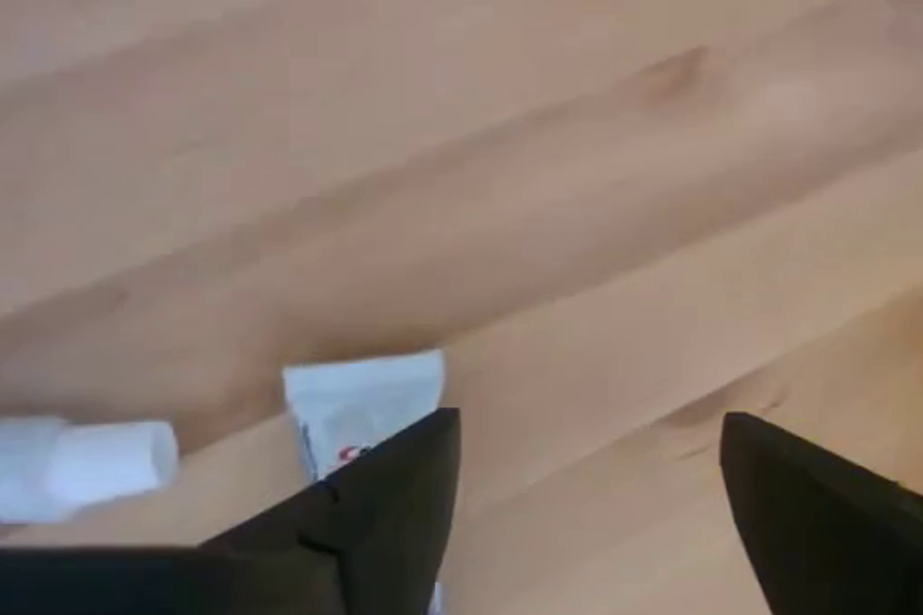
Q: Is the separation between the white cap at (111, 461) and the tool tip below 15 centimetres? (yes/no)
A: yes
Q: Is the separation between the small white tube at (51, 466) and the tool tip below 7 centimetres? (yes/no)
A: no
